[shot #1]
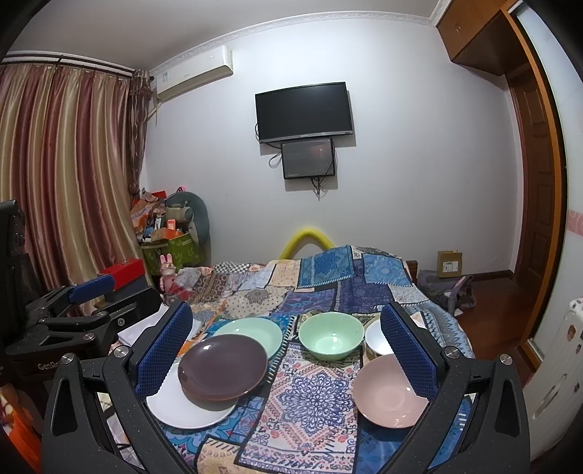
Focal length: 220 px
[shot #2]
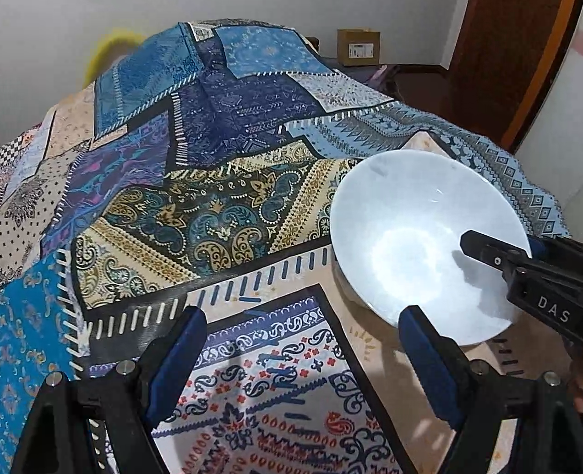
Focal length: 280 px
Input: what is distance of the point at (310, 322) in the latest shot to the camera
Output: 0.6 ft
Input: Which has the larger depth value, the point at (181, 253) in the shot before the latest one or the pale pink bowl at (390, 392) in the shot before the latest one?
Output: The point at (181, 253) in the shot before the latest one
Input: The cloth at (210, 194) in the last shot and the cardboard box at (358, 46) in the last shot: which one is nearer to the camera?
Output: The cloth
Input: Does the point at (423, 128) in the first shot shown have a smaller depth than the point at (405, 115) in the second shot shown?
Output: No
